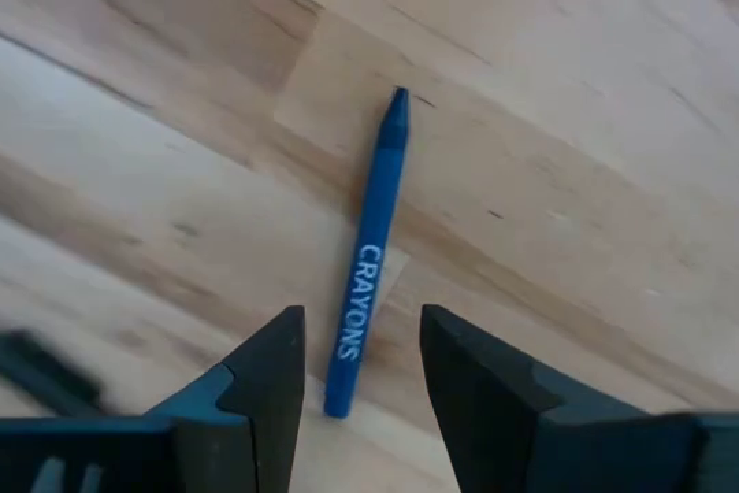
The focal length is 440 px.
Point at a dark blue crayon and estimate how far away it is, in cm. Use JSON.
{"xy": [367, 247], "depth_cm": 11.3}
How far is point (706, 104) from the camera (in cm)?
10.7
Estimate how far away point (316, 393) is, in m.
0.127
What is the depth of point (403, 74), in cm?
10.9
